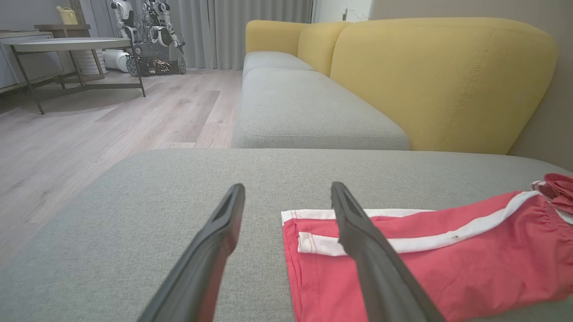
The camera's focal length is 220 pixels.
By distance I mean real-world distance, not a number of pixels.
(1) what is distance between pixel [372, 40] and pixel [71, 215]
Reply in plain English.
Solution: Somewhere around 47.3 inches.
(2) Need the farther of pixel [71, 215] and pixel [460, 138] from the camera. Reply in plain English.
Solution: Pixel [460, 138], I'd say.
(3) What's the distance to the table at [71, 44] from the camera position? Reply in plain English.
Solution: Approximately 55.3 inches.
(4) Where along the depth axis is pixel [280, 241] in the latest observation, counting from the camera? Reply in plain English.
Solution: I'd say 10.0 inches.
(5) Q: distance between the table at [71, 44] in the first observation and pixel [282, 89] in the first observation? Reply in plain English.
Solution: It's about 63.3 inches.
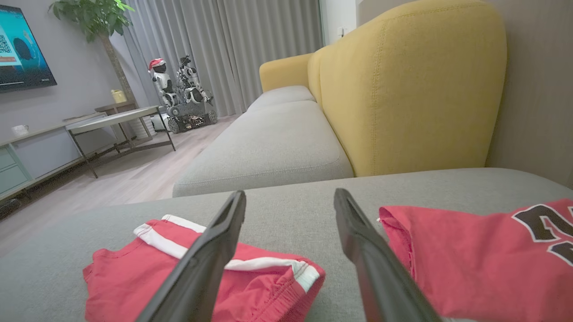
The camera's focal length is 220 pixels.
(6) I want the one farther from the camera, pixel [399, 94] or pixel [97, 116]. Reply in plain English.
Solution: Pixel [97, 116] is further away.
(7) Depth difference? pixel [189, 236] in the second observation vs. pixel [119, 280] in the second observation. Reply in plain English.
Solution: Just about 2.7 inches.
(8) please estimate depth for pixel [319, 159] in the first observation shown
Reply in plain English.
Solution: 17.0 inches, roughly.
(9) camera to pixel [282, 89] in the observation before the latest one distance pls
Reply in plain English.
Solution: 36.7 inches from the camera.
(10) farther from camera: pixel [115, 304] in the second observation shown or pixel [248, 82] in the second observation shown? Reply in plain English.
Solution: Looks like pixel [248, 82] in the second observation shown.
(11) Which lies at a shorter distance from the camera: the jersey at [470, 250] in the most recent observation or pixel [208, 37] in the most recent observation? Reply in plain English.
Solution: Going with the jersey at [470, 250] in the most recent observation.
